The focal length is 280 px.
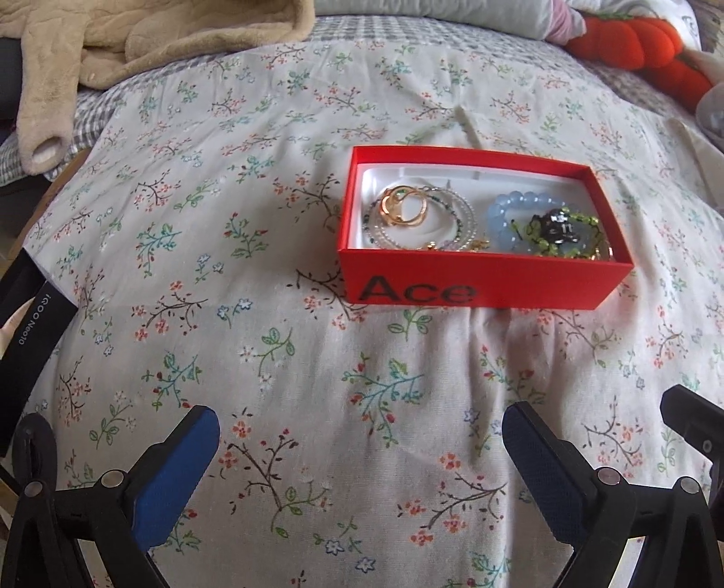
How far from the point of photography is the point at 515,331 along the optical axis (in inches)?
7.86

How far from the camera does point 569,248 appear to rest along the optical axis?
0.551 ft

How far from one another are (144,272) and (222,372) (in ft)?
0.385

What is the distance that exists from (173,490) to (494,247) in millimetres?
194

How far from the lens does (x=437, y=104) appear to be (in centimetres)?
35.1

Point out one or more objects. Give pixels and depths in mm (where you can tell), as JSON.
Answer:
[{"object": "beige fleece garment", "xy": [135, 40]}, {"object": "gold clip", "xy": [402, 208], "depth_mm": 210}, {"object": "blue bead bracelet", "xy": [502, 215]}, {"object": "red open box", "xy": [487, 284], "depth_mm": 184}, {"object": "black phone box", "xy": [32, 326]}, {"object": "green bead bracelet", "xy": [534, 233]}]

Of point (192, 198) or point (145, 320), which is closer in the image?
point (145, 320)

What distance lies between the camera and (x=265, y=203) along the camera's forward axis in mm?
255

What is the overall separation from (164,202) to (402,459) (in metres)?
0.290

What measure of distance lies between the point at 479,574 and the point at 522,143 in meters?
0.375

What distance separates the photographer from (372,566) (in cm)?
12.8

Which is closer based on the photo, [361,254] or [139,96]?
[361,254]

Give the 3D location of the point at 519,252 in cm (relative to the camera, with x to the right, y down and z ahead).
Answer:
(9.1, -3.0, 17.8)

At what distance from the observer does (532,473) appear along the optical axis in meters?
0.081

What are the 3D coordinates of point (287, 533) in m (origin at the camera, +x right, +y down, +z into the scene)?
(-0.039, 0.117, 0.138)

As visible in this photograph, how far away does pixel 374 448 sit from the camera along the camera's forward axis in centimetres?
16.7

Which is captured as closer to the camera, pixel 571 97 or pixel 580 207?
pixel 580 207

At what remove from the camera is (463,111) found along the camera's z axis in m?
0.344
